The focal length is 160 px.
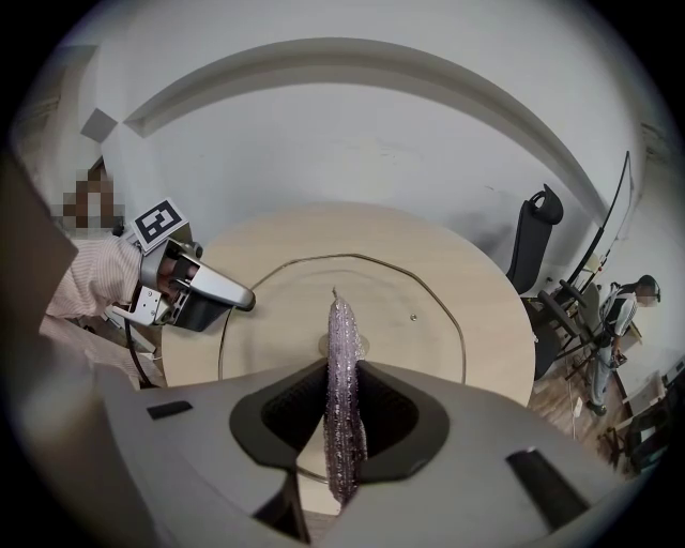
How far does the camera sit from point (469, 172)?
2.229 feet

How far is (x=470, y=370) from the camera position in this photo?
0.649 feet

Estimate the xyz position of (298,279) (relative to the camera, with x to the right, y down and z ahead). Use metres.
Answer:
(-0.097, 0.013, 0.335)

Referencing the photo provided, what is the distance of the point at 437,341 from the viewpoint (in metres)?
0.241

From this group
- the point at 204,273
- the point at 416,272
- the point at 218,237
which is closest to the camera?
the point at 204,273

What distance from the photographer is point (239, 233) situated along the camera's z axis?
48.2 cm

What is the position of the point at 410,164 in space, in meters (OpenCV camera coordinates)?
(0.338, -0.555, 0.691)

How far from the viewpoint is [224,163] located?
0.646 metres

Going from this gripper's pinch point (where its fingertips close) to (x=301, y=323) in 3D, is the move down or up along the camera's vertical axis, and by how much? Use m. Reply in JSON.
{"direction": "down", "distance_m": 0.031}

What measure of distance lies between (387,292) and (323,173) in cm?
69.6

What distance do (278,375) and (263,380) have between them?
10 millimetres

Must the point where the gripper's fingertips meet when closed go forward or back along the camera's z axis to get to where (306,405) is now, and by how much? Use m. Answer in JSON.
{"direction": "back", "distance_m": 0.035}

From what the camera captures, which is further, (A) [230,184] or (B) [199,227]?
(B) [199,227]

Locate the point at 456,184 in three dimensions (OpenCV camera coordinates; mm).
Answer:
(633, -501, 729)

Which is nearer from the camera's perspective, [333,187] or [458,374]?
[458,374]

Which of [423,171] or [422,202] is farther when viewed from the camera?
[422,202]

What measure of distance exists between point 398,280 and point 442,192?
759 mm

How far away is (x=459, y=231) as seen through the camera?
90.4 cm

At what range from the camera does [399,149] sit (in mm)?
650

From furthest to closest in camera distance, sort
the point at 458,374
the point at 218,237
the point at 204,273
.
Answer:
the point at 218,237
the point at 458,374
the point at 204,273

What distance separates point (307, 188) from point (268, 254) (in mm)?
533

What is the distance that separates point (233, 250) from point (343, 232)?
0.337 metres

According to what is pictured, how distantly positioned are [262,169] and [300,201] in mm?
261

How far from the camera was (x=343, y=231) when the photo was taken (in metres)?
0.525

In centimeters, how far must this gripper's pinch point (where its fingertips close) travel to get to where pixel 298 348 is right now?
14.6

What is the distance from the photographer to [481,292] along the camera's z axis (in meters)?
0.340

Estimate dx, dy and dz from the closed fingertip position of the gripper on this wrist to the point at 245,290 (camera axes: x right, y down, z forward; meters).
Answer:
(-0.127, -0.030, 0.093)
